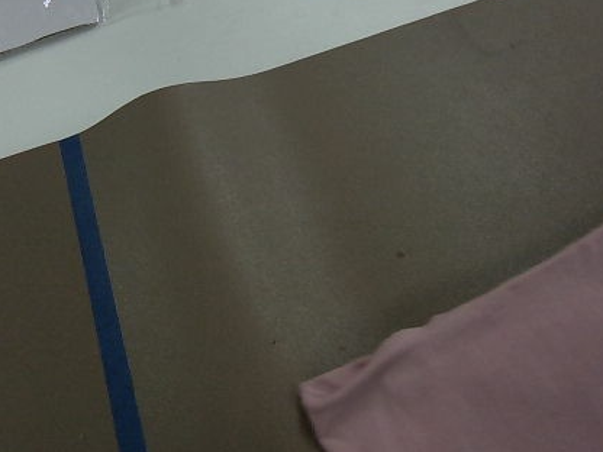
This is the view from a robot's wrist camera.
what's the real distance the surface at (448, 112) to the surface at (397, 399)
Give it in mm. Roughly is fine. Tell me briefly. Around 135 millimeters.
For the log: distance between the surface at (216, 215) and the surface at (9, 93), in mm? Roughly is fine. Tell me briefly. Estimated: 275 millimeters.
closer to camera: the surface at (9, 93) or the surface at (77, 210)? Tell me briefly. The surface at (77, 210), I think.
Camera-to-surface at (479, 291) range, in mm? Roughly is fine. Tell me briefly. 270 millimeters or so.
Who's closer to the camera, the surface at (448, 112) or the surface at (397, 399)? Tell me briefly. The surface at (397, 399).
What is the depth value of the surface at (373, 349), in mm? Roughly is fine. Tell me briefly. 261 millimeters.
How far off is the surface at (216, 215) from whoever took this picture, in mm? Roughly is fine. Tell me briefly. Around 294 millimeters.
